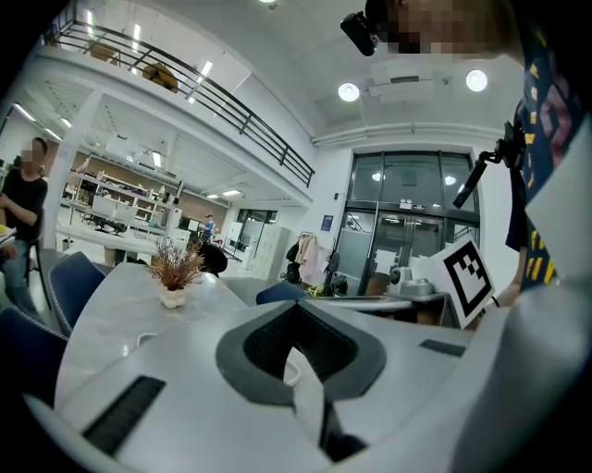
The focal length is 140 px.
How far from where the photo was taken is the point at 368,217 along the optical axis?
3.488 metres

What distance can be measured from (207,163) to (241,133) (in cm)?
145.3

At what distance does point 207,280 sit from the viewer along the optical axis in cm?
78.9

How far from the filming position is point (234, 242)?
568.2 centimetres

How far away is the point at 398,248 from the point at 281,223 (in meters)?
3.592

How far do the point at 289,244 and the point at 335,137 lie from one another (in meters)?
3.773

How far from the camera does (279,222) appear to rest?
4.943 meters

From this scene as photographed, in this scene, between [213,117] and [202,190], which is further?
[202,190]

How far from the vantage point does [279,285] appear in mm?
986

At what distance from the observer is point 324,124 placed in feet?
13.440

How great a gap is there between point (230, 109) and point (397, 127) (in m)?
4.149

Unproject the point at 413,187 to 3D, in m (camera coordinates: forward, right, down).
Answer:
(2.906, 3.076, -1.217)

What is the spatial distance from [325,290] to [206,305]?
2.913m

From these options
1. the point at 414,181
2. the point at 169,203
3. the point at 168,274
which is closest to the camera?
the point at 168,274

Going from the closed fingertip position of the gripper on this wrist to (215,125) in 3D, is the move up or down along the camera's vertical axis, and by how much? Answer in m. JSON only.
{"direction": "up", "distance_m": 1.925}

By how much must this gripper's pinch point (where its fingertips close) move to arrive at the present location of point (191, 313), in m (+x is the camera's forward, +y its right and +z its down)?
(0.325, -0.413, 0.263)

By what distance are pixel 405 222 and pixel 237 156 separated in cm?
398.0

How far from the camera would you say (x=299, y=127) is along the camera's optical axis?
3793 millimetres

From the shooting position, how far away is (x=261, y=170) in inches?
112.20

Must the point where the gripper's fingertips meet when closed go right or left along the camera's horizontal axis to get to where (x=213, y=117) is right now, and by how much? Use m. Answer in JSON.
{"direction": "left", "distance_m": 1.403}

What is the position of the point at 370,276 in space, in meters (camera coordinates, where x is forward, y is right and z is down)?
(3.081, 1.839, 1.048)

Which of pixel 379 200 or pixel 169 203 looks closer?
pixel 169 203

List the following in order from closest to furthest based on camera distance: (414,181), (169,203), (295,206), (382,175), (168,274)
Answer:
(168,274)
(169,203)
(414,181)
(382,175)
(295,206)

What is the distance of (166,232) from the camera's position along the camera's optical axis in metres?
1.754

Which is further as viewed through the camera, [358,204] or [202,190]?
[202,190]

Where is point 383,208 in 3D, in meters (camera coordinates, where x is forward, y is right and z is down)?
(3.185, 2.253, -0.647)

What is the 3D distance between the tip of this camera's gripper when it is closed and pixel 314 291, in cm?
320.8
